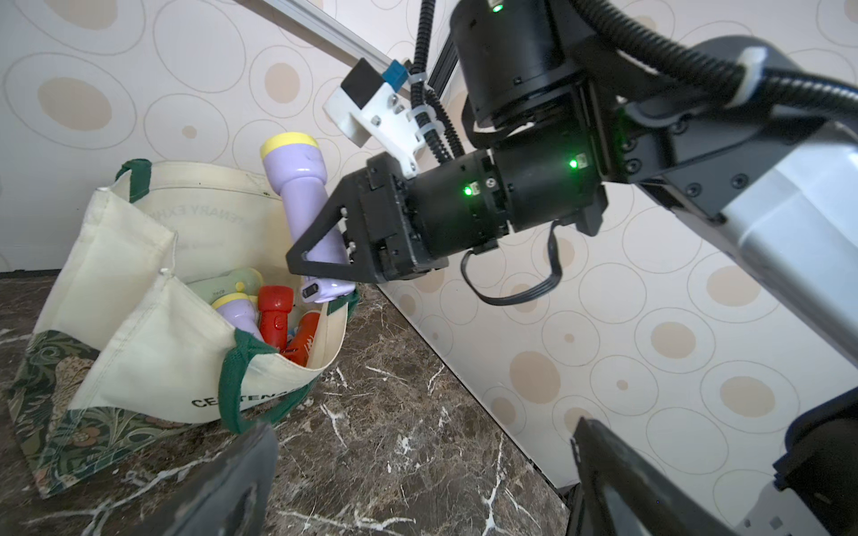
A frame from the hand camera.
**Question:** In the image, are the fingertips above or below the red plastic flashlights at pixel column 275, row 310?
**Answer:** below

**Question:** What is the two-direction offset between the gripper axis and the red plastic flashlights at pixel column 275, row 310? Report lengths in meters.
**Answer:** left by 0.201 meters / down by 0.142 meters

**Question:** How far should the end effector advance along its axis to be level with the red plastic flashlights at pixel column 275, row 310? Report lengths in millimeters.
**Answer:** 273 millimeters

